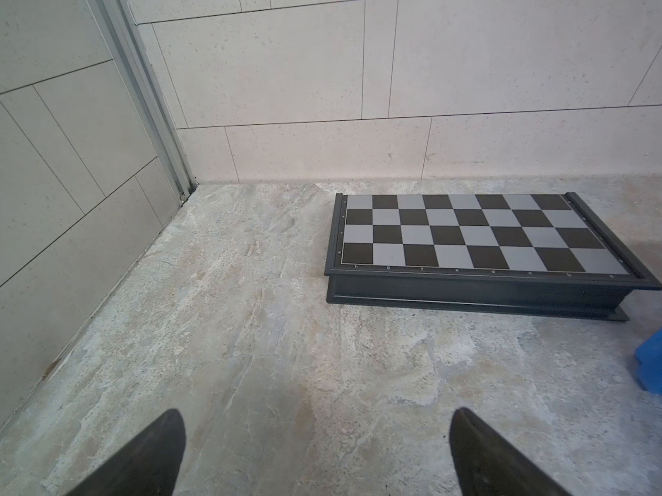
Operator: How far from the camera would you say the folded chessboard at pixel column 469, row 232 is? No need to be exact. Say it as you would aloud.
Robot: Ten inches.
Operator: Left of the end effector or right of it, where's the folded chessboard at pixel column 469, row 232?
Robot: Right.
